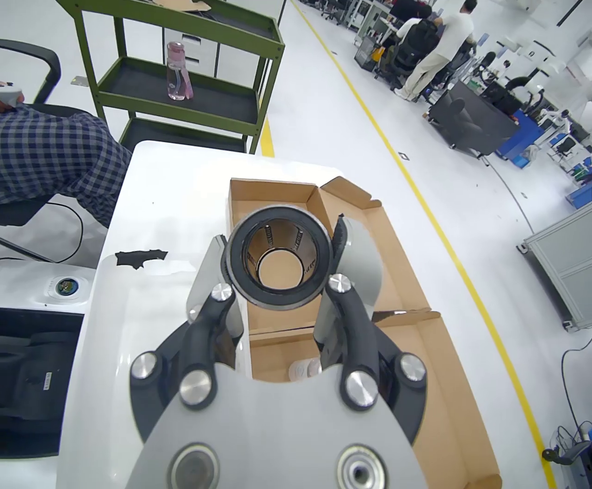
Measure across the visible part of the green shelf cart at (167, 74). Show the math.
Physical span ~ 66.1 cm
Endpoints: (86, 72), (275, 77)
Apparent span = sqrt((275 - 86)**2 + (77 - 72)**2) = 189 px
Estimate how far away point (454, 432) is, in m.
0.390
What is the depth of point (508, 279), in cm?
162.1
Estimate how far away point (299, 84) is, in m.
2.271
